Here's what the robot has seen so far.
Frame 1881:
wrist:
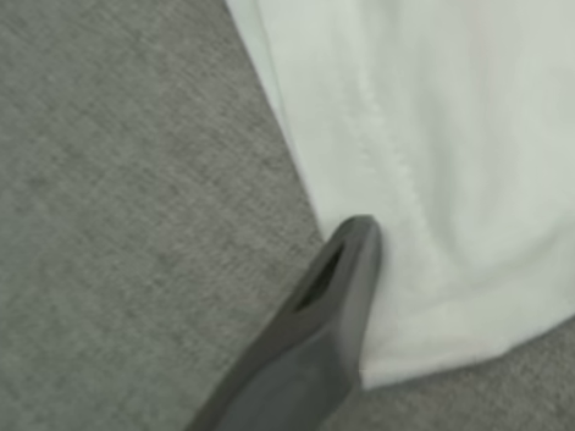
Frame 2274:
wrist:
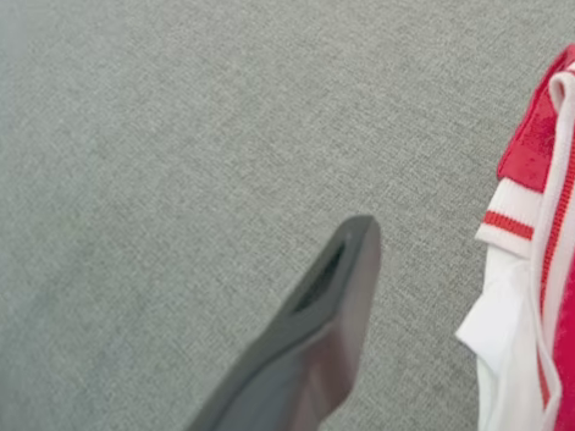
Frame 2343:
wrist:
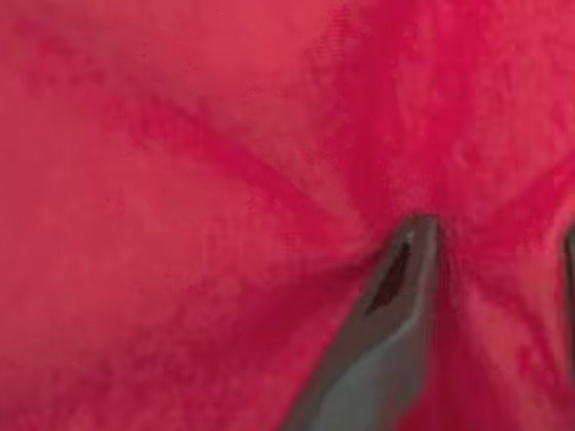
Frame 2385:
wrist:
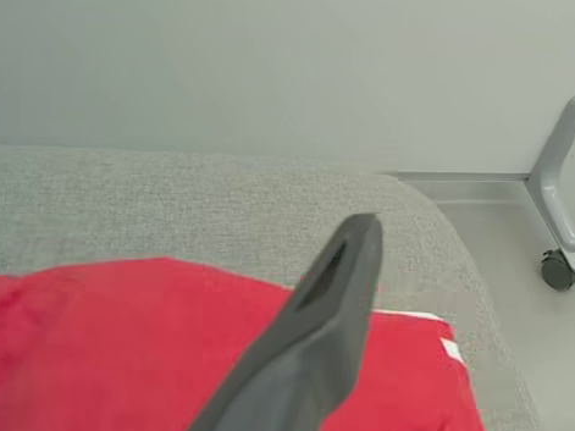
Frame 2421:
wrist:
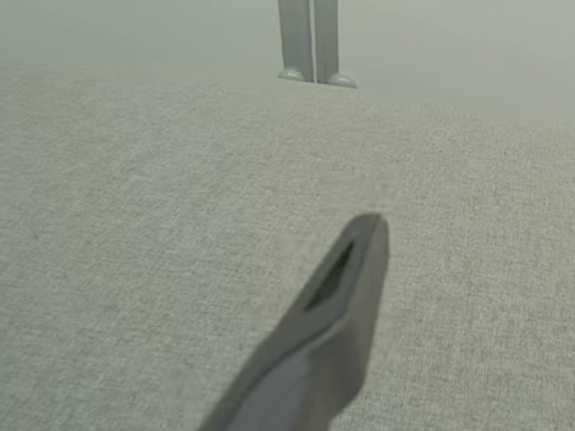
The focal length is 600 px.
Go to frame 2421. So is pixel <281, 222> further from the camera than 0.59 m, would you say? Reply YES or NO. NO.
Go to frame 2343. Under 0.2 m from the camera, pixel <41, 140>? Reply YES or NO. YES.
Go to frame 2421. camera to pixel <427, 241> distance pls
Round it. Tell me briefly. Estimated at 0.30 m.
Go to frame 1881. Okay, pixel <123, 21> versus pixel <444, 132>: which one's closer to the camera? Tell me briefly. Pixel <444, 132> is nearer.
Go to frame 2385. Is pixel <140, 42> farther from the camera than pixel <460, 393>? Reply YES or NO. YES.
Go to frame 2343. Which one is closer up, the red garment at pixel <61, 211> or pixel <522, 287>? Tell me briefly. Should be pixel <522, 287>.
